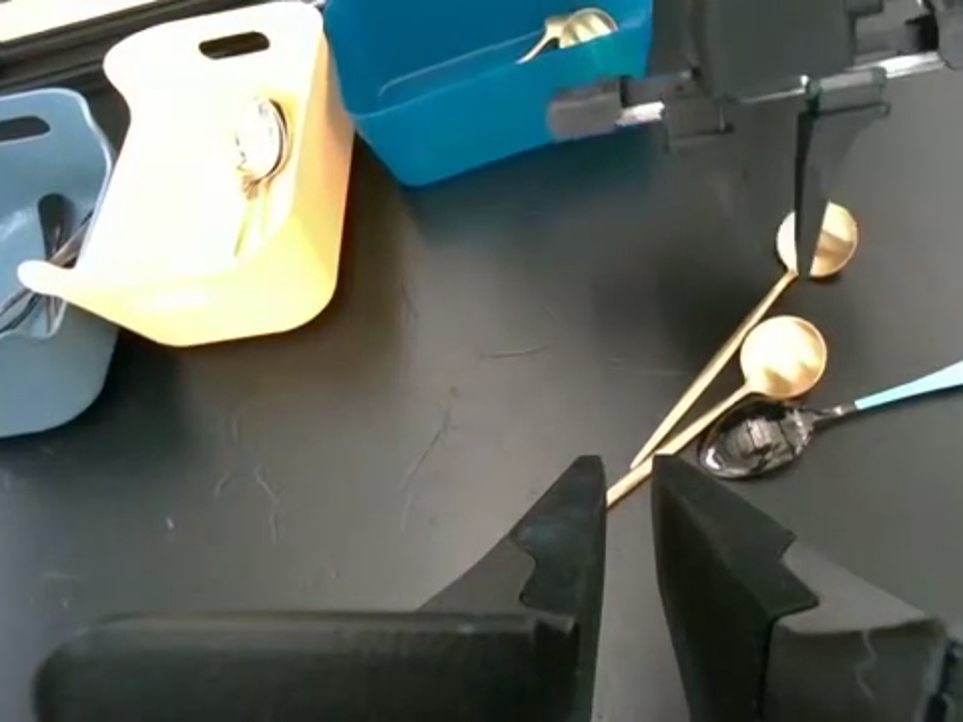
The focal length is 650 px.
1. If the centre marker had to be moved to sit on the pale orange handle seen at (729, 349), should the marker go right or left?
right
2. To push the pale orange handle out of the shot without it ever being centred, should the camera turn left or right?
left
